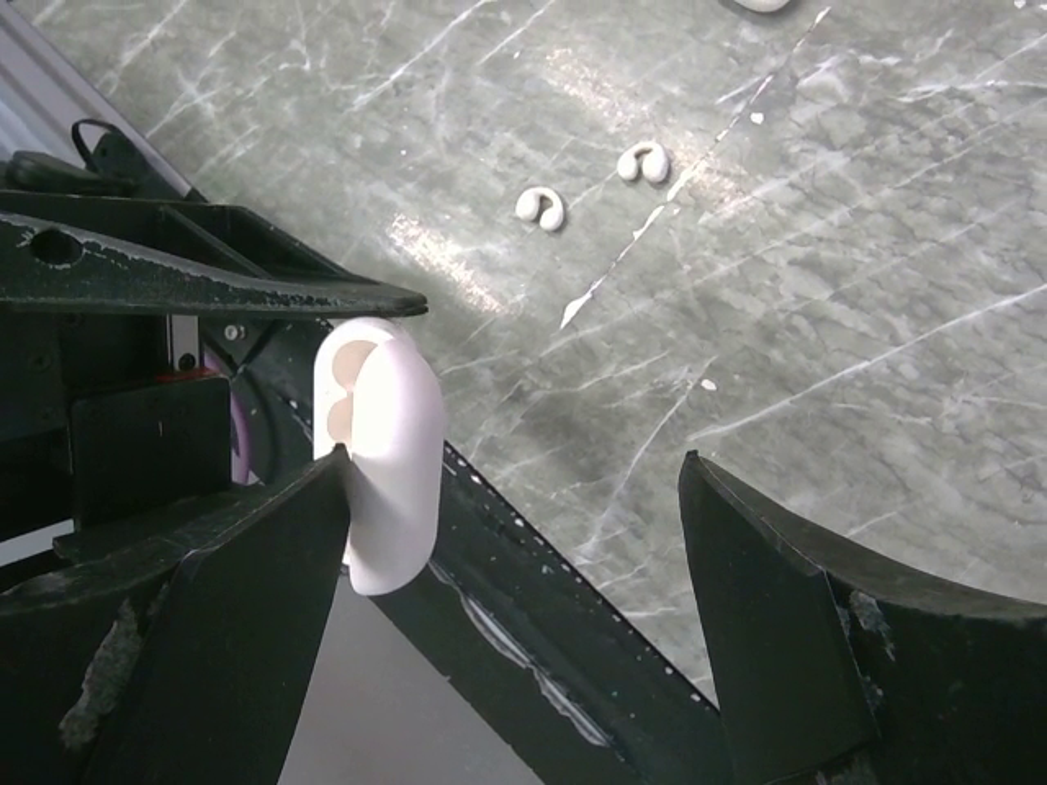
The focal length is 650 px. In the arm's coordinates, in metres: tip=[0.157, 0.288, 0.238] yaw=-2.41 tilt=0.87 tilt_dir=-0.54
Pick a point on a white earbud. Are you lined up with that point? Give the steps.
White earbud: pixel (529, 205)
Spot straight below the gripper: (664, 399)
Offset right in the image ≈ -0.077 m
Offset up in the image ≈ 0.111 m
Image right, in the arm's axes = (cos(yaw), sin(yaw)) = (cos(-2.41), sin(-2.41)) = (-0.744, -0.668)
Image up, in the arm's axes = (-sin(yaw), cos(yaw)) = (0.668, -0.744)
Move = offset right × image right + offset up × image up = -0.077 × (-0.744, -0.668) + 0.111 × (0.668, -0.744) = (0.131, -0.031) m
New position = tip + move = (0.157, 0.288) + (0.131, -0.031) = (0.288, 0.257) m
Length of the move = √(0.131² + (-0.031)²) = 0.135 m
Lined up (within 0.02 m)? 0.135 ≥ 0.02, so no
